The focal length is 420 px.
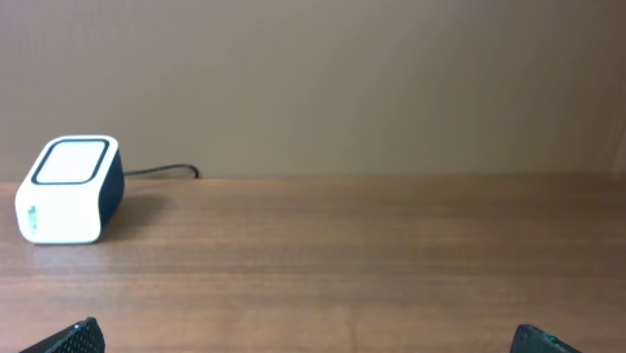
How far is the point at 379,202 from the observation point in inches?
21.94

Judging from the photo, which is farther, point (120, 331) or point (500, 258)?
point (500, 258)

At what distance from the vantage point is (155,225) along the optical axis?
1.642ft

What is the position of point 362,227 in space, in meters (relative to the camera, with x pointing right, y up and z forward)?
(0.058, -0.060, 0.501)

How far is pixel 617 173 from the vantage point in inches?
25.61

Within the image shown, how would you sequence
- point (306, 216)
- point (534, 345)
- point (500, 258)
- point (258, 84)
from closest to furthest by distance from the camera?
point (534, 345), point (500, 258), point (306, 216), point (258, 84)

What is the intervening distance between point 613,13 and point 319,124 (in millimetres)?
415

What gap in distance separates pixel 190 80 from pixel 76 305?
1.050 feet

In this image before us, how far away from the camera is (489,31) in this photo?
56.7 centimetres

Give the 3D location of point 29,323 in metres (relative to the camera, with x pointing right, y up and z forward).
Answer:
(-0.243, -0.126, 0.350)

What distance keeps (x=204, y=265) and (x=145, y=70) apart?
0.949 feet

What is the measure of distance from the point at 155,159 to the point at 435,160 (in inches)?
16.34

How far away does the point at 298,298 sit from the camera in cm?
38.4

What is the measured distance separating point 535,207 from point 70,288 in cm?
54.7

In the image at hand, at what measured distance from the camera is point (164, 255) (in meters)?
0.44

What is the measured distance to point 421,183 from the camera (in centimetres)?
61.4

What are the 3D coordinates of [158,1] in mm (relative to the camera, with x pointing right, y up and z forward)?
(-194, 218, 528)

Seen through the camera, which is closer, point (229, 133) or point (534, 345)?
point (534, 345)

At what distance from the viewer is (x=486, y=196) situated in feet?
1.90

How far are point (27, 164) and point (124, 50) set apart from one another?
23.2 cm

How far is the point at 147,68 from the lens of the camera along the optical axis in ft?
1.84

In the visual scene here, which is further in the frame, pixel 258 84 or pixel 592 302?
pixel 258 84

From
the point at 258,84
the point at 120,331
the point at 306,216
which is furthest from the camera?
the point at 258,84
